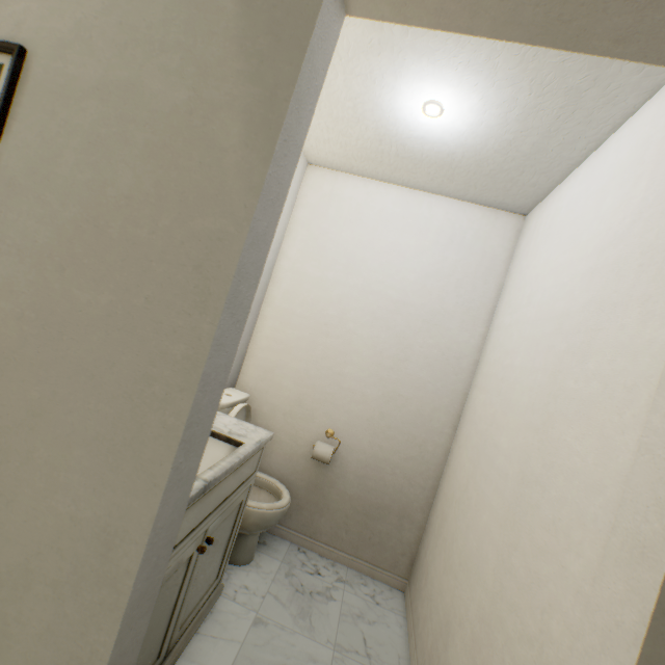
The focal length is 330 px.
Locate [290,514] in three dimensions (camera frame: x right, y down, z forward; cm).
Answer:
(-28, 123, 224)

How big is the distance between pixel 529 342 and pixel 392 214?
1.24 metres

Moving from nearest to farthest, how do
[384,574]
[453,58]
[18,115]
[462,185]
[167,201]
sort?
[167,201] < [18,115] < [453,58] < [462,185] < [384,574]

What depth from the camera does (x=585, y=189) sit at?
1391 mm

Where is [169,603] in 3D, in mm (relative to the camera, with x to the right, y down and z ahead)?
(-545, 908, 1115)

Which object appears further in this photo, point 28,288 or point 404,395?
point 404,395

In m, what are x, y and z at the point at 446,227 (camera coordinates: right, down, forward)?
(0.75, -0.69, 2.19)

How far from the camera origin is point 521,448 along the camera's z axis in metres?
1.23

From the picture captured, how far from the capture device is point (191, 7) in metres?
0.67

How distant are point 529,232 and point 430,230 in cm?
57

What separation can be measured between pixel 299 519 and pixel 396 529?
64 cm

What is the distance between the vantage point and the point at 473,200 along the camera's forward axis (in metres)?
2.12

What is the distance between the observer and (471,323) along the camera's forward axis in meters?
2.13

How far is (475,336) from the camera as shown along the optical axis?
2123mm

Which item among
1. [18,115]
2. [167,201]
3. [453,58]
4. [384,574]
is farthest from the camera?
[384,574]

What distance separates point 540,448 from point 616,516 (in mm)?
523

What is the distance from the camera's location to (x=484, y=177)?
185cm

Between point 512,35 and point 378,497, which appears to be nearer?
point 512,35

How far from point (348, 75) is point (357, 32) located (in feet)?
0.71

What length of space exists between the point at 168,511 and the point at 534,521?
3.37 feet

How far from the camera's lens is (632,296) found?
2.96 feet

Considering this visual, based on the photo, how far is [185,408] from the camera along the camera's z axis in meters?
0.63

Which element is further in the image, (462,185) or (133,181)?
(462,185)
